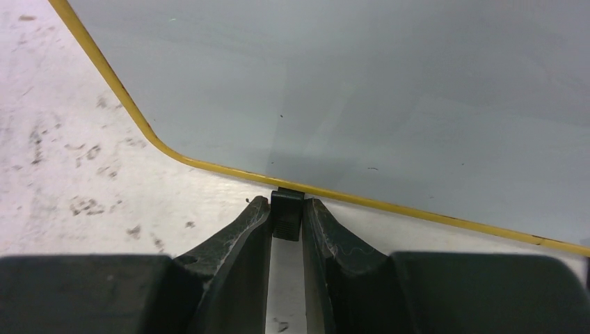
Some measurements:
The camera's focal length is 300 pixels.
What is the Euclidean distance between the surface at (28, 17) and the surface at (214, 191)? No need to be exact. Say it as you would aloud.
Eighteen centimetres.
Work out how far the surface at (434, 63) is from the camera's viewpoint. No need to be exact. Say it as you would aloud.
Seven centimetres.
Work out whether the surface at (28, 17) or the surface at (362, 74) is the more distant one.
The surface at (28, 17).
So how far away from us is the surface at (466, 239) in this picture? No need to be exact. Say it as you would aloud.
Fourteen centimetres.
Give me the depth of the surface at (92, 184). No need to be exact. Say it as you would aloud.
Seventeen centimetres.
